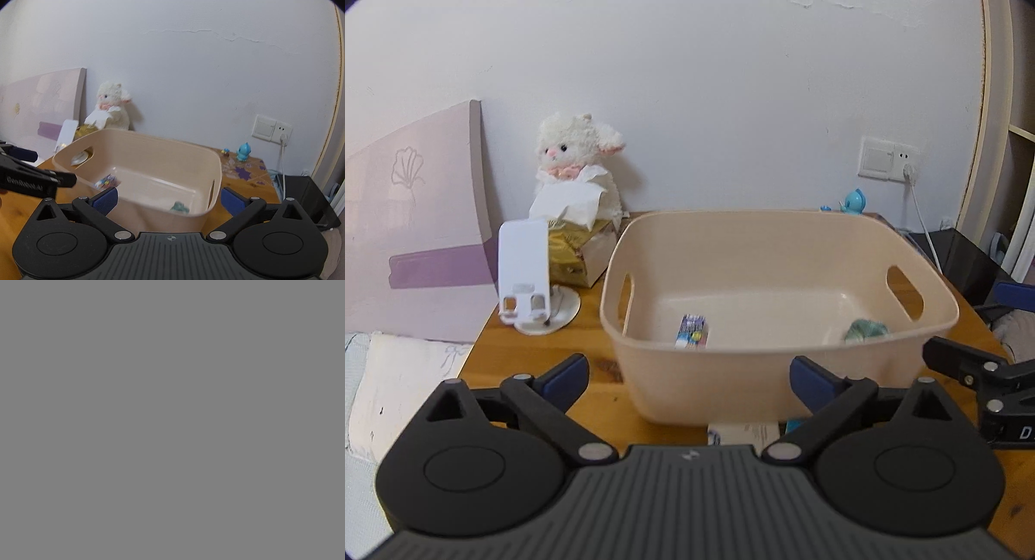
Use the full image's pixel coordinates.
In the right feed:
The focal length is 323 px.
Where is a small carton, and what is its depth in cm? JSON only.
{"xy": [690, 332], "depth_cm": 32.8}
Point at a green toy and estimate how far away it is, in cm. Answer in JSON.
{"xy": [865, 330], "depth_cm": 29.0}
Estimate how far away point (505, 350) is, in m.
0.336
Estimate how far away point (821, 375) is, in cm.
11.2
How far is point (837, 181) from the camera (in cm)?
62.0
